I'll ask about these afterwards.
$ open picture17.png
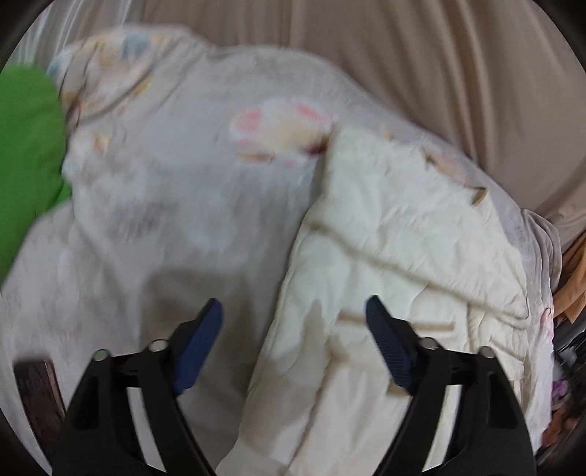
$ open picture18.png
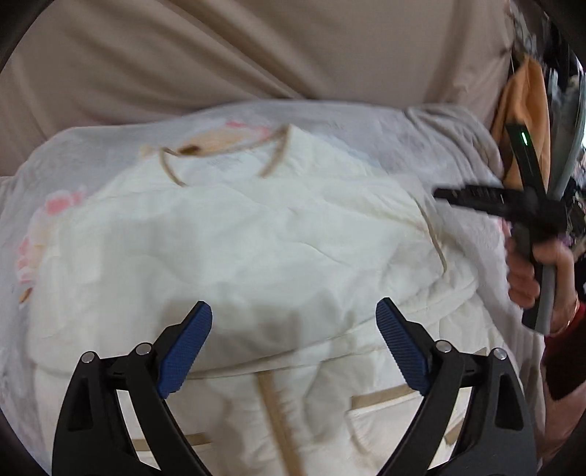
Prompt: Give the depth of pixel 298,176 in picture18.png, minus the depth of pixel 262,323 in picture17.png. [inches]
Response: 3.3 in

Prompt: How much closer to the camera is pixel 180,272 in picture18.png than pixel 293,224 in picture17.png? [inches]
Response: 2.6 in

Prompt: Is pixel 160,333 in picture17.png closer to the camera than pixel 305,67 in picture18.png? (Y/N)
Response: Y

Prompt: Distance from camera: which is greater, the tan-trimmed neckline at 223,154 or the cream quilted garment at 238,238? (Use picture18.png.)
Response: the tan-trimmed neckline

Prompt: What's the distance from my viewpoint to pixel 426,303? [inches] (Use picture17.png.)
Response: 7.8 in

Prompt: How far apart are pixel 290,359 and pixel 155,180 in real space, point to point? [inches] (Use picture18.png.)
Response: 9.8 in

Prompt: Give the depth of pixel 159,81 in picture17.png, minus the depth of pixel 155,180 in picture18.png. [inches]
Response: 2.4 in

